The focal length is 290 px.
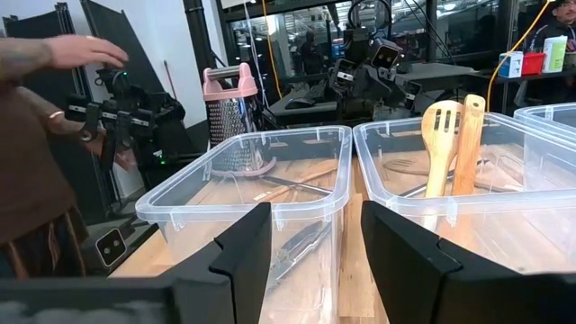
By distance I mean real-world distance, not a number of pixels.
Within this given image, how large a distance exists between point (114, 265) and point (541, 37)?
354.9 centimetres

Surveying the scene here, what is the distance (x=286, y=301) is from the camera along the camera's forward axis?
291 millimetres

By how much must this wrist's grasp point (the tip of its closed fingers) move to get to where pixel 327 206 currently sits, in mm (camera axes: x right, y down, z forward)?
(17, 14, 108)

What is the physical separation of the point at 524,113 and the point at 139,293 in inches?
17.49

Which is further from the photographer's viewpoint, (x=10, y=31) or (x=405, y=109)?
(x=10, y=31)

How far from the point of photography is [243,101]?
0.66 m

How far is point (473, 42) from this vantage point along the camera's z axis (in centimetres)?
397.1

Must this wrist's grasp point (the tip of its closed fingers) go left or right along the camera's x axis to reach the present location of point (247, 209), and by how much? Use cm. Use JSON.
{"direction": "left", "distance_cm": 4.4}

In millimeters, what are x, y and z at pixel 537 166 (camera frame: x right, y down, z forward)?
(271, 3, 316)

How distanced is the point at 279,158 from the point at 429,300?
41.7cm

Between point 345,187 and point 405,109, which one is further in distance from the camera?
point 405,109

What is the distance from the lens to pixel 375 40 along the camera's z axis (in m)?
0.57

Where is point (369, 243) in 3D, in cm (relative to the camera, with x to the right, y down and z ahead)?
(2.6, 2.7, 9.6)

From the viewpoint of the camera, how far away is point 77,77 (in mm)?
2486

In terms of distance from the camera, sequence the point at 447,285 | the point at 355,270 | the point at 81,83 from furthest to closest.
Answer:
the point at 81,83, the point at 355,270, the point at 447,285

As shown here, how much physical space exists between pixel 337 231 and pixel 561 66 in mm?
3114

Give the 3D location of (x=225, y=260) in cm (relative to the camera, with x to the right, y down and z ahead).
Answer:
(-1.4, 2.2, 6.4)

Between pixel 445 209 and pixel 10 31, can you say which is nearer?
pixel 445 209

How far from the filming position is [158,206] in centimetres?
25.4

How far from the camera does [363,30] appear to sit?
1.968 ft

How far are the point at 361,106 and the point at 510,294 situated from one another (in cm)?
69.2

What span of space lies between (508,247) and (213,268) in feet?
0.77

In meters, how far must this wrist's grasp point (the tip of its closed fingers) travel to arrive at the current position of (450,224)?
0.14

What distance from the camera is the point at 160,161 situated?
92.7 centimetres

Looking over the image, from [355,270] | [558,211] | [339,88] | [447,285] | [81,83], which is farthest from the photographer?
[81,83]

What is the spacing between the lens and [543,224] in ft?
0.65

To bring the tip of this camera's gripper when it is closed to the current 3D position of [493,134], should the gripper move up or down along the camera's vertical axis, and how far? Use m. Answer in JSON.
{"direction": "up", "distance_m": 0.056}
